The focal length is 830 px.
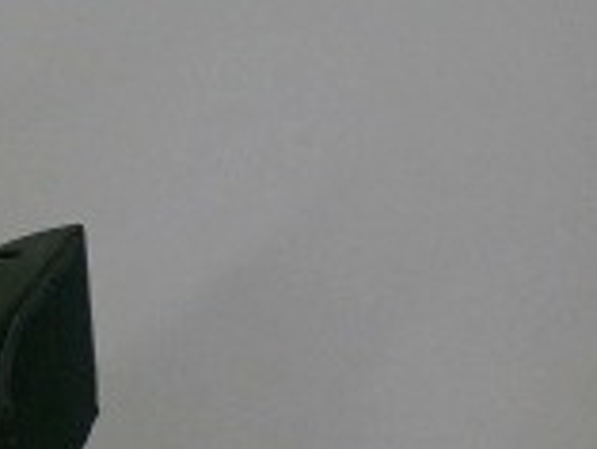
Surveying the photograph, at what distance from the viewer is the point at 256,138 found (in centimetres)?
22.5

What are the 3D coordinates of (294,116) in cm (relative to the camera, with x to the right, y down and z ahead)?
(-0.1, -3.0, 23.1)

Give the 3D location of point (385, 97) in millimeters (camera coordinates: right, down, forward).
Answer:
(25, -36, 240)

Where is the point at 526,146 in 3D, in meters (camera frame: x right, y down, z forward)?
(0.065, -0.022, 0.239)

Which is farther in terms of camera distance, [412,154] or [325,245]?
[412,154]

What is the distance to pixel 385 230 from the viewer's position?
21.6cm

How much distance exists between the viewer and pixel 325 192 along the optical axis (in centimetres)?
21.9

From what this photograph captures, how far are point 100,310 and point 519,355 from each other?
0.335 ft

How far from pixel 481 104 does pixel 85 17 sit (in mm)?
118

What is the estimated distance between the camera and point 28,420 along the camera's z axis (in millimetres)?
81

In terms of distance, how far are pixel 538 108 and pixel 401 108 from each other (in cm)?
4.3

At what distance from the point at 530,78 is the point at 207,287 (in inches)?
4.82

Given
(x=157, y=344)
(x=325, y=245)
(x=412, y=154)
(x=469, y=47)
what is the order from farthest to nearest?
(x=469, y=47)
(x=412, y=154)
(x=325, y=245)
(x=157, y=344)

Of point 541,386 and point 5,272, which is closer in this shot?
point 5,272

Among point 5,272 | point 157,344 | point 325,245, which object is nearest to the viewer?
point 5,272

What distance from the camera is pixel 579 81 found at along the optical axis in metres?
0.256

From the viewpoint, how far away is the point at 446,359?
0.652ft

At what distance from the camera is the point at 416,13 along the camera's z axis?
0.260 m

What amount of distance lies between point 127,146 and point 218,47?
0.044 meters

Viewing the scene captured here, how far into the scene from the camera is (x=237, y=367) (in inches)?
7.48

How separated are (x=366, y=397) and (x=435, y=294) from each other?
0.034 meters

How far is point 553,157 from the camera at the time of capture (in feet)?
0.781

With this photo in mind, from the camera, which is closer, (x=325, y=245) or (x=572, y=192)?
(x=325, y=245)
